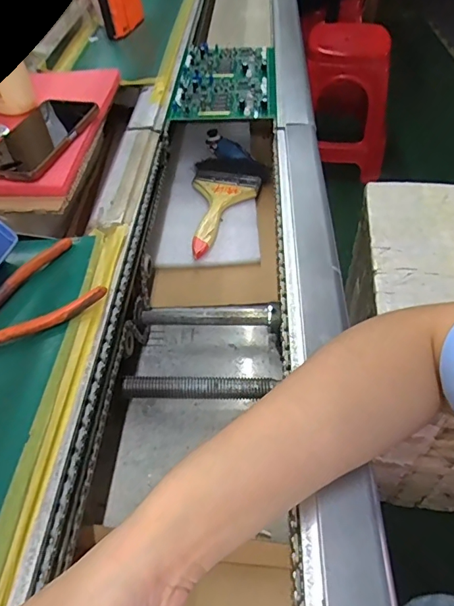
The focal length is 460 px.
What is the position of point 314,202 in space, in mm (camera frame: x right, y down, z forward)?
(89, -102, 467)

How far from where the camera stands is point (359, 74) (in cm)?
171.9

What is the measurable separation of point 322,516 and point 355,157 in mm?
1763

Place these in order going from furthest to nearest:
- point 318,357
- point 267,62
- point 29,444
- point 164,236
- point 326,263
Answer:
1. point 267,62
2. point 164,236
3. point 326,263
4. point 29,444
5. point 318,357

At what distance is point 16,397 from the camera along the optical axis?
1.090 ft

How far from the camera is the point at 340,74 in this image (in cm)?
176.3

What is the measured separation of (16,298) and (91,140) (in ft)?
0.833

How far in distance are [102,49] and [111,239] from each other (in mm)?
605

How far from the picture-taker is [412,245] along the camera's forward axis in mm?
800

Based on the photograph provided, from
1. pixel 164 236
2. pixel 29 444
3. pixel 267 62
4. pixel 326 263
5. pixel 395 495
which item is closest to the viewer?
pixel 29 444

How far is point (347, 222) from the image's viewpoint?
5.974ft

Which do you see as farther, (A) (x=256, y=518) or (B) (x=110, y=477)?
(B) (x=110, y=477)

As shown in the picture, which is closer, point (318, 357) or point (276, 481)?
point (276, 481)

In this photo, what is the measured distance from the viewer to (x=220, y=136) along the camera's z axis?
745 mm

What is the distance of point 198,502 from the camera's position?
22.0 centimetres

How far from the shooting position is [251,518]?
229 mm

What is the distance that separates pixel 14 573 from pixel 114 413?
18.1cm

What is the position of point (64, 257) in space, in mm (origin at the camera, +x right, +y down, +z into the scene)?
(-153, -43, 433)

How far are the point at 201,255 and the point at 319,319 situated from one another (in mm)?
245

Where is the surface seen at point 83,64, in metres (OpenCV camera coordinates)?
(-0.256, -0.425, 0.821)

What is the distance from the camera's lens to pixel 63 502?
0.295 metres

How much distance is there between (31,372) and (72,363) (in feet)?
0.099

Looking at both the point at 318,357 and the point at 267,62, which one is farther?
the point at 267,62
